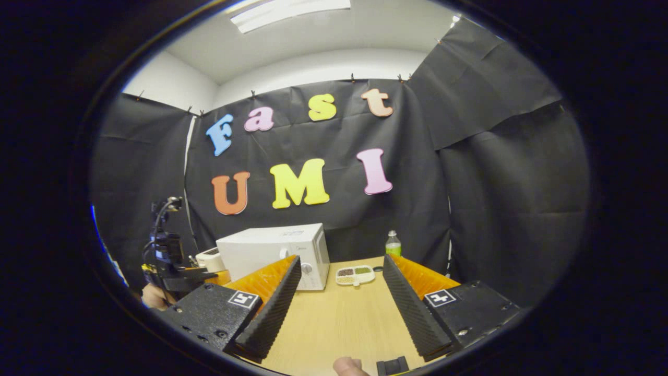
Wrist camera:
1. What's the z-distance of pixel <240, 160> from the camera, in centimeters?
93.9 centimeters
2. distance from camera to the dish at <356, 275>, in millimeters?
616 millimeters
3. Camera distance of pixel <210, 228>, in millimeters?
898 millimeters
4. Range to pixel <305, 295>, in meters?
0.489 meters
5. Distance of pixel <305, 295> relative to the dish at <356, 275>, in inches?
9.2 inches
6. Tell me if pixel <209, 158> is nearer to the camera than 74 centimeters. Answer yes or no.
no
